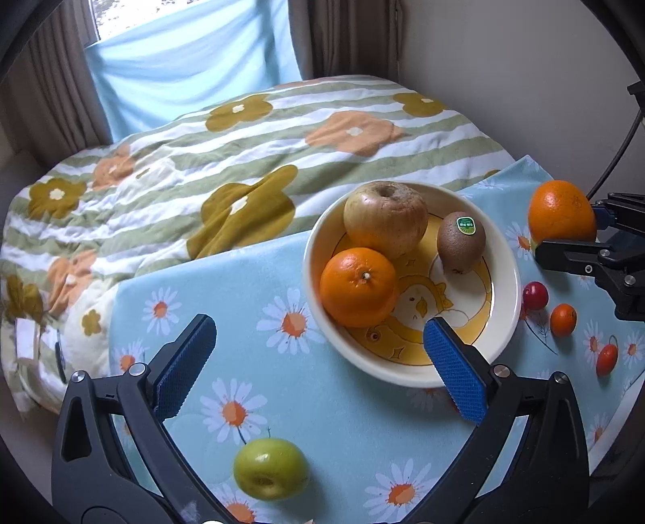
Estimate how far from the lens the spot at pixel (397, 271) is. Around 0.222 metres.
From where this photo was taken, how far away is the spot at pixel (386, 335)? 0.189 metres or so.
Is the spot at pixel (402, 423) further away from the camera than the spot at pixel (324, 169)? no
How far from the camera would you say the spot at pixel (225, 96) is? Looks like 1.112 metres.
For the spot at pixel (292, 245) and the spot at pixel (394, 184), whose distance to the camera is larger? The spot at pixel (292, 245) is further away.
